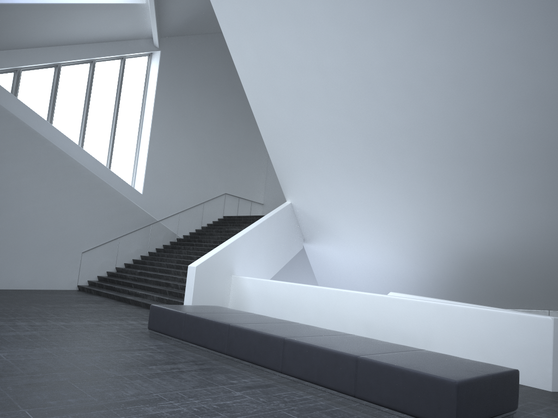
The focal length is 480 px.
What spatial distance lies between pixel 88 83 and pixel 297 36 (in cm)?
975

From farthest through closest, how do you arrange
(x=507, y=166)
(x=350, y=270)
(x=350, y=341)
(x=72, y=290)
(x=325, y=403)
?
(x=350, y=270) → (x=72, y=290) → (x=507, y=166) → (x=350, y=341) → (x=325, y=403)

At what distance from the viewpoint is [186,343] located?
7654 millimetres

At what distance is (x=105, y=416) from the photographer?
4293 millimetres

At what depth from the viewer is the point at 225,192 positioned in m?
23.2

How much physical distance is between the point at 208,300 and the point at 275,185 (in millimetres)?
14093

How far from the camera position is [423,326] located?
29.0 ft

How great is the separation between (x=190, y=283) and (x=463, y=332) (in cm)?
615

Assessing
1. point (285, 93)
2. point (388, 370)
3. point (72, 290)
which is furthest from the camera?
point (72, 290)

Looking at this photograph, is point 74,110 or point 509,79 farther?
point 74,110

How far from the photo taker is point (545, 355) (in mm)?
7311

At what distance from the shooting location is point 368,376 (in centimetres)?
514

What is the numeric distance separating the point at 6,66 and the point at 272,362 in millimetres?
12800

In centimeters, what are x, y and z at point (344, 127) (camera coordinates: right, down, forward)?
(159, -200, 1179)

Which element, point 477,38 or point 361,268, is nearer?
point 477,38

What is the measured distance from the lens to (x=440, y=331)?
28.2 ft

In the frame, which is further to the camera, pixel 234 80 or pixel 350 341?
pixel 234 80

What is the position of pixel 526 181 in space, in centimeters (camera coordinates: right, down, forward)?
(463, -52, 905)

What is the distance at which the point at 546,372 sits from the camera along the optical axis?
7268 millimetres

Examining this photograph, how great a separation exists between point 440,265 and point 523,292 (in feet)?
7.41

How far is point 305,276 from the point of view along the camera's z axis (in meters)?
23.0

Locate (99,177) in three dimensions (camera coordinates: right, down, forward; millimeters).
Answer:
(-6333, -1124, 17046)

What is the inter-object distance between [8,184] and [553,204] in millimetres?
14160
